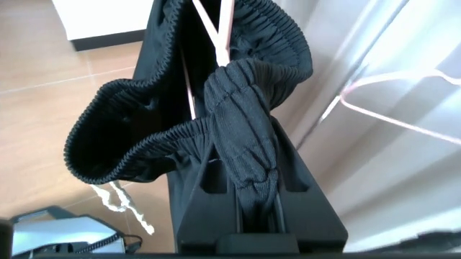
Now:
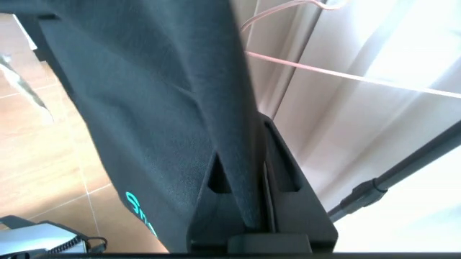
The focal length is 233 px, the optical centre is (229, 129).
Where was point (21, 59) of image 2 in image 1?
[59, 49]
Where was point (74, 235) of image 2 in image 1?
[114, 232]
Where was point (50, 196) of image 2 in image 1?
[83, 187]
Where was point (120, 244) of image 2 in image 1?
[148, 241]
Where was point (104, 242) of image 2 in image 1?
[140, 240]
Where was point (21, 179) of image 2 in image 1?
[57, 168]
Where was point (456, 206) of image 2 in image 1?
out of view
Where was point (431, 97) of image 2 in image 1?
out of view
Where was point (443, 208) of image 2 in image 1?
out of view
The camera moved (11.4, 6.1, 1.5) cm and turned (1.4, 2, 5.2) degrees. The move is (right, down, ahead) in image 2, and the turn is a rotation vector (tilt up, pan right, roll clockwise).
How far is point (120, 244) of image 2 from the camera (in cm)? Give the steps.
Match in image 1: (148, 241)
Lens distortion: small
With the camera's turn undone = (148, 241) rotated by (-1.4, -2, -5.2) degrees = (149, 257)
Parallax in x = 149 - 120 = 29 px
Pixels from centre = 149 - 229 = -80 px
Depth = (focal length * move right - pixels from centre * move ahead) / parallax = (233 * 11.4 - (-80) * 1.5) / 29 = (2656.2 - (-120)) / 29 = 2776.2 / 29 = 95.7 cm
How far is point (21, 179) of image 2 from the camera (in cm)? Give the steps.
Match in image 1: (57, 168)
Lens distortion: too large to triangulate
Depth ~ 106.2 cm
